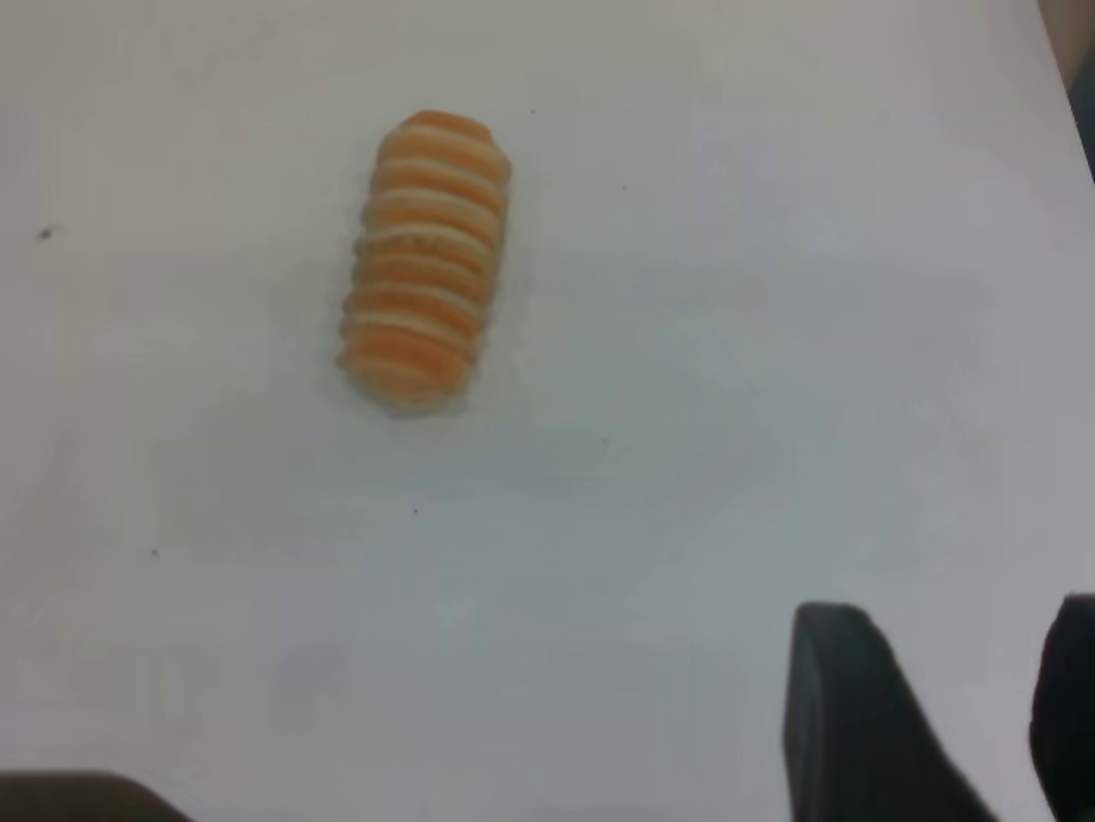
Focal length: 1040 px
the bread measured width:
6.1 centimetres.
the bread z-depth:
45.5 centimetres.
